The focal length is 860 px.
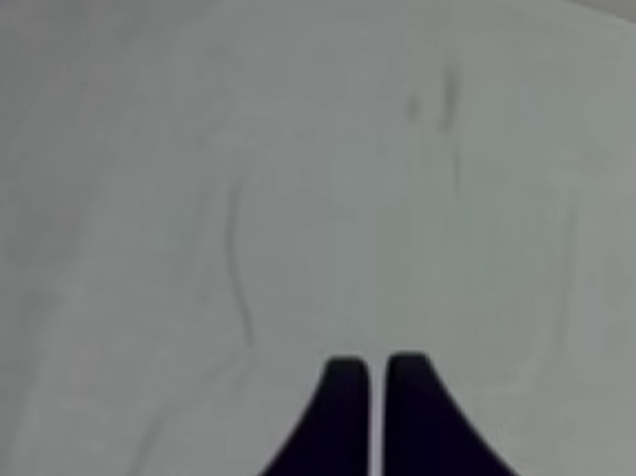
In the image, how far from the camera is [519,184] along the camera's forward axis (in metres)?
0.47

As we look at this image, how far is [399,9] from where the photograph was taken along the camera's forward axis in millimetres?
577

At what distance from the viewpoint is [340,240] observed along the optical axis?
406 mm

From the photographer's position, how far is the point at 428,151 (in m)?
0.47

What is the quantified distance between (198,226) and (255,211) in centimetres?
3.0

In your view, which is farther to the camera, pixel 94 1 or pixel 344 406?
pixel 94 1

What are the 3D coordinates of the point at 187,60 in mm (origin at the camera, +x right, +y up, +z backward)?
(-75, 101, -480)

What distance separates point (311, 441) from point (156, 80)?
385mm

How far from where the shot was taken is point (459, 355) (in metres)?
0.37

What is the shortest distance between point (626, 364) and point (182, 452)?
0.21 m

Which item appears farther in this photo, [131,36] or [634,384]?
[131,36]

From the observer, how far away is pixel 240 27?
1.690 ft

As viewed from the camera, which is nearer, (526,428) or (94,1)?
(526,428)

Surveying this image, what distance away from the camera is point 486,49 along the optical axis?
564 mm

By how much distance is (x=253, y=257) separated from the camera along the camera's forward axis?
1.268 feet

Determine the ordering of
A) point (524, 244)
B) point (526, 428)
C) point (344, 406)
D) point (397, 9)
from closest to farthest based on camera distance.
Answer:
point (344, 406), point (526, 428), point (524, 244), point (397, 9)

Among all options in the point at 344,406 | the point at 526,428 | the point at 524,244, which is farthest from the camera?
the point at 524,244

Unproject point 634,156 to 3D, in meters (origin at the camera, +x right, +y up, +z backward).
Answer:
(0.200, 0.051, -0.514)

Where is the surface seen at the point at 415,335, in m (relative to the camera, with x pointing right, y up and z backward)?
(0.043, -0.043, -0.376)

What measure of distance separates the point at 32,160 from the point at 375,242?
17.1cm

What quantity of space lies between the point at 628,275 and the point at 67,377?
28.4cm

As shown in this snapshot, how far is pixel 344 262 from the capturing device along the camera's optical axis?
0.40 metres

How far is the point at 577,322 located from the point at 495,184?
0.10 metres
